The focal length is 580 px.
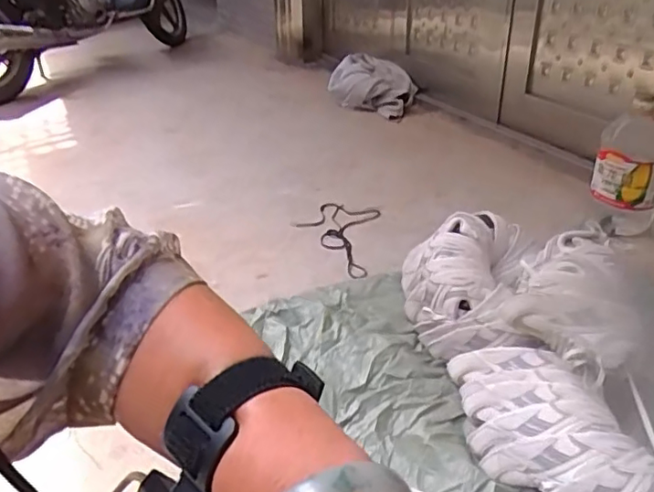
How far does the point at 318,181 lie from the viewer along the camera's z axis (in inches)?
73.46

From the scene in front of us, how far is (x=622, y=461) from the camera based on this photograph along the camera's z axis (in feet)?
2.50

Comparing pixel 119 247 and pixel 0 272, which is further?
pixel 119 247

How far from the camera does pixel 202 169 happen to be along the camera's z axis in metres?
2.11

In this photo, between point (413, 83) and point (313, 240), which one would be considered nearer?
point (313, 240)

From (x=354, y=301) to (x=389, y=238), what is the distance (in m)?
0.36

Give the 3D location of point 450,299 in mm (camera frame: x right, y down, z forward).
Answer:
(224, 96, 1052)

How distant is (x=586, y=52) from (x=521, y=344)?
1.05 metres

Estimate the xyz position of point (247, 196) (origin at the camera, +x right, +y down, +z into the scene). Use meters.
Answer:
(-0.258, -0.164, 1.912)

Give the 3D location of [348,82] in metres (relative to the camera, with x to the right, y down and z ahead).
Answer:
(0.094, -0.711, 2.519)

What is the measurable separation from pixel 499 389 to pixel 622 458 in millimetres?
202

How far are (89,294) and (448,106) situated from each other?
2105mm

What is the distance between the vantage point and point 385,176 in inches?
74.84

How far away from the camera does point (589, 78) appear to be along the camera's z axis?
1.71 meters

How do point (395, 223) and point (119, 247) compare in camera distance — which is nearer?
point (119, 247)

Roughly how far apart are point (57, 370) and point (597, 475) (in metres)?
0.72

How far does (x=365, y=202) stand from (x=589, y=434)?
1.04 m

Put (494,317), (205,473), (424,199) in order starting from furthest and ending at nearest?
(424,199) → (494,317) → (205,473)

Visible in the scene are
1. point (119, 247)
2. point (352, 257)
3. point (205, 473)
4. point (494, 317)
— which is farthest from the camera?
point (352, 257)

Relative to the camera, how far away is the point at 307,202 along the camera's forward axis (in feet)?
5.67

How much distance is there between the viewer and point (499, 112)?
6.845ft

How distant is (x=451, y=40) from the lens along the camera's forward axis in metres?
2.55

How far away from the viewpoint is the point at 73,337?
0.27 m
